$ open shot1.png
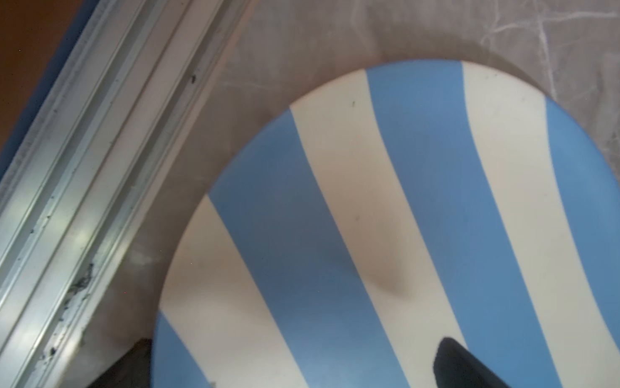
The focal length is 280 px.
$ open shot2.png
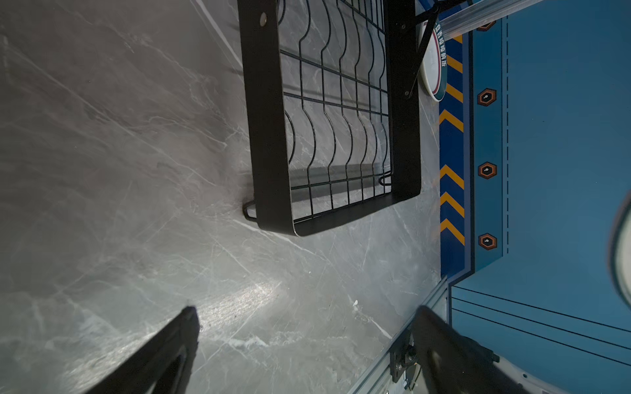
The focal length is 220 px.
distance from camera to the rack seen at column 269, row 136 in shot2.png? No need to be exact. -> The rack seen at column 269, row 136 in shot2.png sits about 0.17 m away.
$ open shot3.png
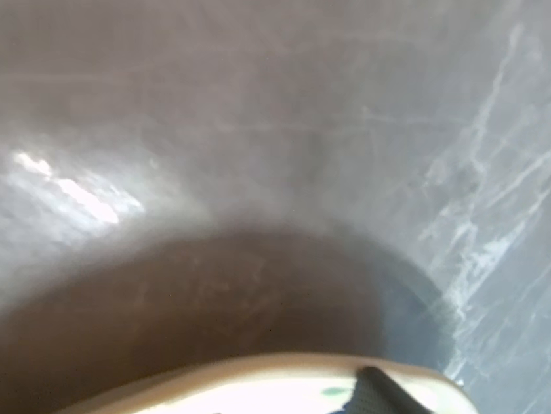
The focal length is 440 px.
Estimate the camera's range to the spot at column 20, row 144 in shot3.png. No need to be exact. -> 0.07 m from the camera.
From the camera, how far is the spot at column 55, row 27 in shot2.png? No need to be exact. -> The depth is 0.13 m.
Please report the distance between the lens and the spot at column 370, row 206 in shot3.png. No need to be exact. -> Estimated at 0.12 m.
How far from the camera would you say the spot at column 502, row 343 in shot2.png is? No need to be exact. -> Around 0.64 m.
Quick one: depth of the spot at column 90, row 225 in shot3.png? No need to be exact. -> That's 0.08 m.
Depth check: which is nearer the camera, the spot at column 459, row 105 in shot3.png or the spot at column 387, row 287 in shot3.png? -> The spot at column 459, row 105 in shot3.png sits closer.
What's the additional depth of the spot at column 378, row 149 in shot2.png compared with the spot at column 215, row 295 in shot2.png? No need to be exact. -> 0.20 m behind.
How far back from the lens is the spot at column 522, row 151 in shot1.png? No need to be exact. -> Roughly 0.12 m from the viewpoint.
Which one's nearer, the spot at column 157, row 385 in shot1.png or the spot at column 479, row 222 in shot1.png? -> The spot at column 157, row 385 in shot1.png is closer to the camera.
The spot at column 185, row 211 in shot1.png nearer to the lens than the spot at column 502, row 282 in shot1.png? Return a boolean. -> true
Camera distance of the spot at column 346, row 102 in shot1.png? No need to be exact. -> Estimated at 0.10 m.
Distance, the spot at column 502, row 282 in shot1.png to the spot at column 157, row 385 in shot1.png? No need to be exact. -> Looks like 0.13 m.
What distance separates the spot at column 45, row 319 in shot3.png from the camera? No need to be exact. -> Close to 0.09 m.
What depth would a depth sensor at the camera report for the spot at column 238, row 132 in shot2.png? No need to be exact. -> Maybe 0.21 m.
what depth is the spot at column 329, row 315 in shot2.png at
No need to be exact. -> 0.31 m from the camera.
